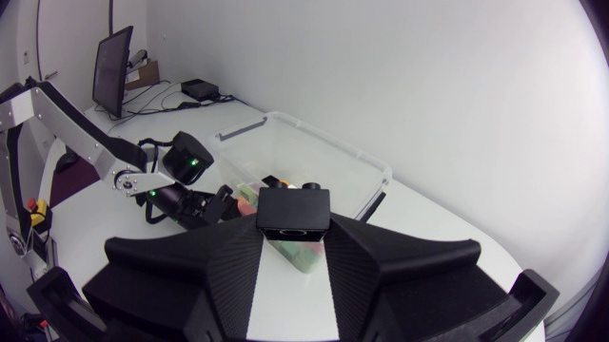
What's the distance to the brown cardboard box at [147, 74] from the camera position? About 1.664 m
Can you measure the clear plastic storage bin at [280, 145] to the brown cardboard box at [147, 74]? About 2.033 m
